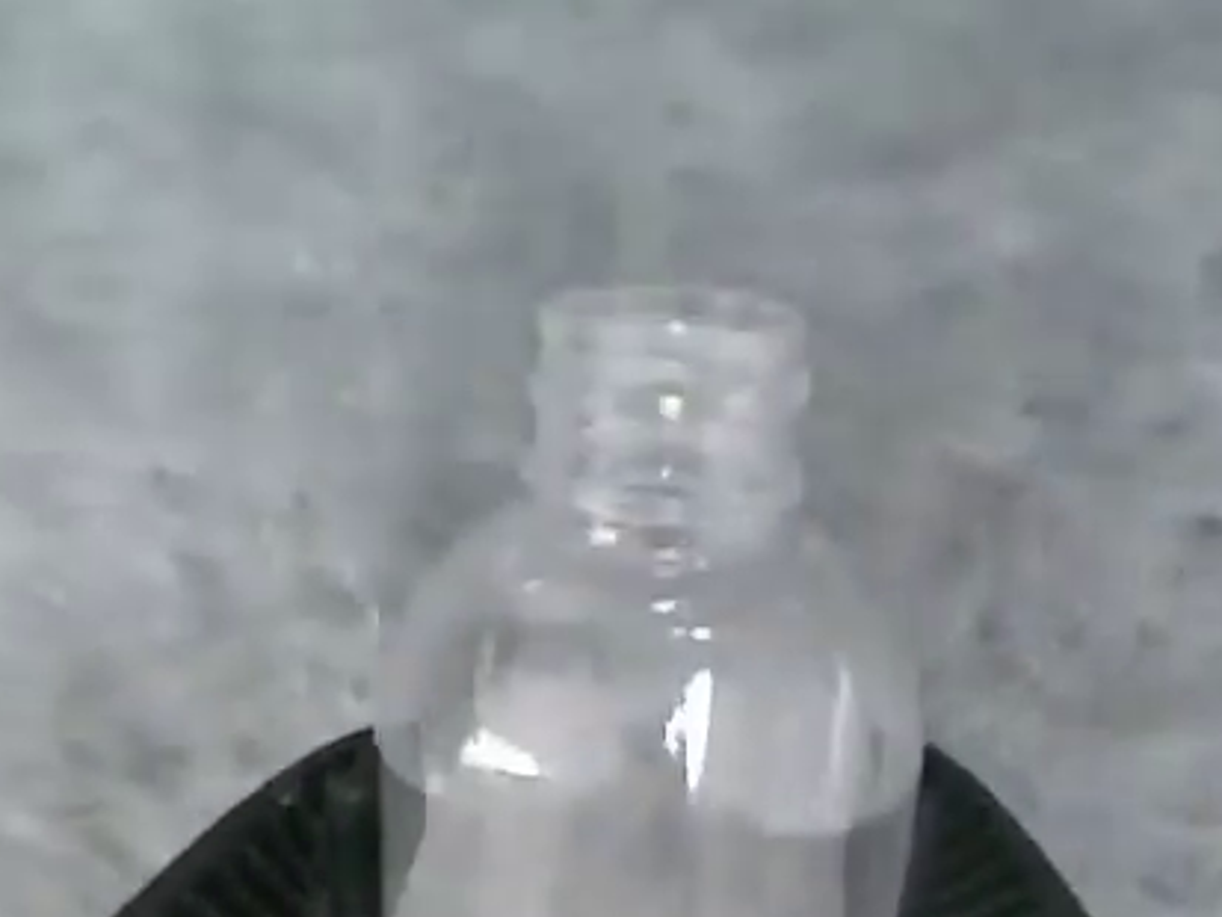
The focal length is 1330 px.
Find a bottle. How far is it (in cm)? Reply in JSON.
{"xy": [649, 735], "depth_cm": 11.7}
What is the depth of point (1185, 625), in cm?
12.2
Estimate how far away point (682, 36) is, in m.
0.10
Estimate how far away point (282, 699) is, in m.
0.13
